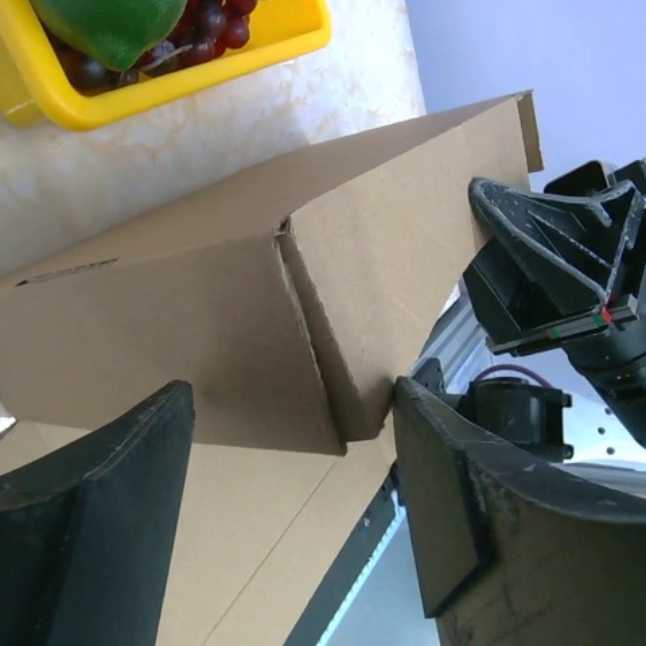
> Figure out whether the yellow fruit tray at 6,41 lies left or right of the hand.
left
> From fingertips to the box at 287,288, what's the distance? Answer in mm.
41
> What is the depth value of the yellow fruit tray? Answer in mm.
196
